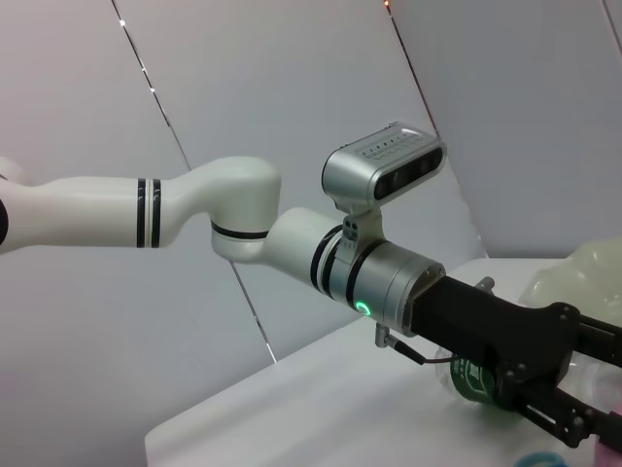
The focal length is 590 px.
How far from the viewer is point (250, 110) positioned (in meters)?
0.910

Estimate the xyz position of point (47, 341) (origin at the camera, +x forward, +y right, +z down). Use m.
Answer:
(0.832, -0.379, 0.148)

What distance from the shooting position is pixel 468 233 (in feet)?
3.342

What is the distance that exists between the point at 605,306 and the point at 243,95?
589mm

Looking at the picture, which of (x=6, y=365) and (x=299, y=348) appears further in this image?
(x=299, y=348)

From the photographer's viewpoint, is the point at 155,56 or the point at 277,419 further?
the point at 155,56

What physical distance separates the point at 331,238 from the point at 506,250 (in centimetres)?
56.3

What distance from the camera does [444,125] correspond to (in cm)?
96.7

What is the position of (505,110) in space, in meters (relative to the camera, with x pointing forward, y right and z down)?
(0.814, 0.259, -0.171)

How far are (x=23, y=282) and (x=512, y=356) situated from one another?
0.697 meters

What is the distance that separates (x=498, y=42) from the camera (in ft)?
2.526

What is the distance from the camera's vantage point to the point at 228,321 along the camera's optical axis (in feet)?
2.970

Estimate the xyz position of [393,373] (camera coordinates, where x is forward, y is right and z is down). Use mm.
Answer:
(675, 86, 158)

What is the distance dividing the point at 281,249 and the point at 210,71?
0.477 metres

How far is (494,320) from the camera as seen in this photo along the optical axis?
1.289 ft

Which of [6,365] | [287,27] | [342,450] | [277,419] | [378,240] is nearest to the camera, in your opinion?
[378,240]

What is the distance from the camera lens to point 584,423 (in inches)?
12.92

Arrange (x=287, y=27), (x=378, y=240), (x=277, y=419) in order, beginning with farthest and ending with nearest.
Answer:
(x=287, y=27), (x=277, y=419), (x=378, y=240)

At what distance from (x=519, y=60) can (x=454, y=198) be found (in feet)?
1.005

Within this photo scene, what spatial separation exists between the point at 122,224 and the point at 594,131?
53.2 cm

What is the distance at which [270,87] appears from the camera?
91.8 cm

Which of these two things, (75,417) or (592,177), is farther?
(75,417)

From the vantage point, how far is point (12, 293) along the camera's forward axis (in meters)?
0.818
